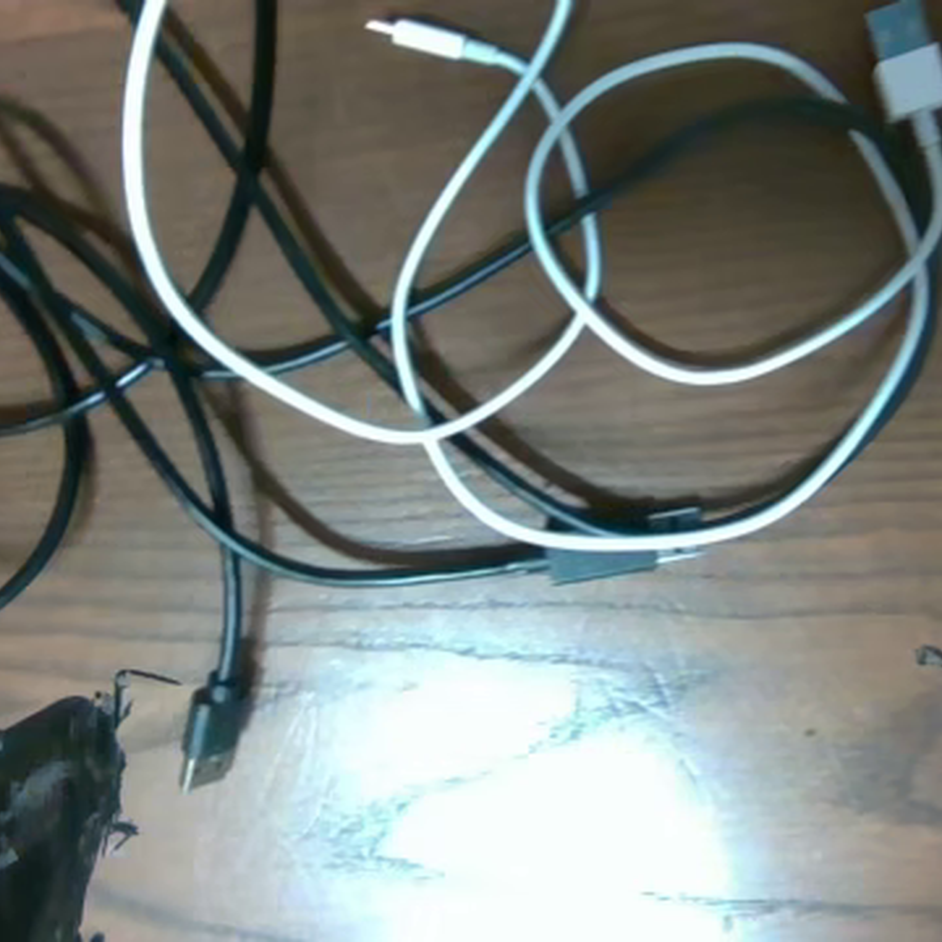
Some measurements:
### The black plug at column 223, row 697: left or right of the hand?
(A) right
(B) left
B

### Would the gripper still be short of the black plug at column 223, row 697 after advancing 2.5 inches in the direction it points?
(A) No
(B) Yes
B

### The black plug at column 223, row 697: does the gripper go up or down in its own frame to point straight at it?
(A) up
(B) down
B

